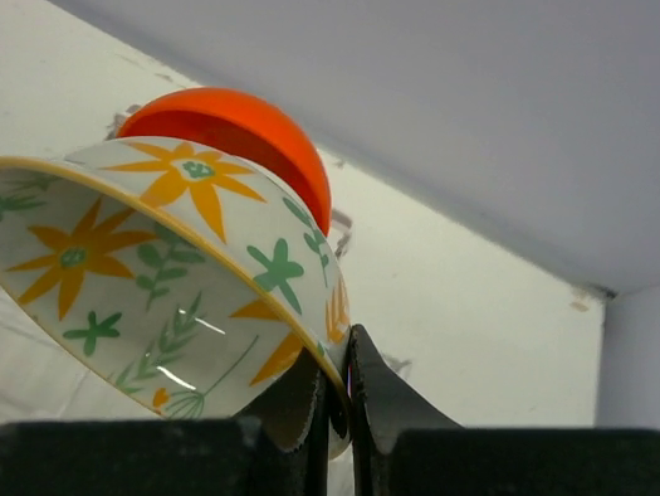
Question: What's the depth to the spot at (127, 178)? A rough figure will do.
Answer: Depth: 10cm.

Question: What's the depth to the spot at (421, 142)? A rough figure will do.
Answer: Depth: 60cm.

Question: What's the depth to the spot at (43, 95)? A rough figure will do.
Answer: Depth: 53cm.

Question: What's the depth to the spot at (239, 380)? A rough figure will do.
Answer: Depth: 18cm.

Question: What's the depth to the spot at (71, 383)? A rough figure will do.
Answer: Depth: 44cm.

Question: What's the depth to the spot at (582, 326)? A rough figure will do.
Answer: Depth: 68cm.

